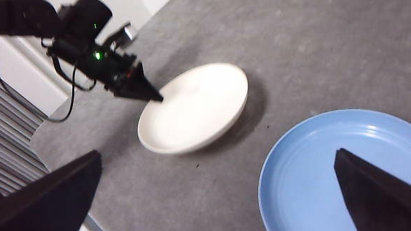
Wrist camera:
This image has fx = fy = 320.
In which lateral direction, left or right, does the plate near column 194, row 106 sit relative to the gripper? left
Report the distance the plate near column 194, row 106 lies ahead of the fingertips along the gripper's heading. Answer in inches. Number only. 15.8
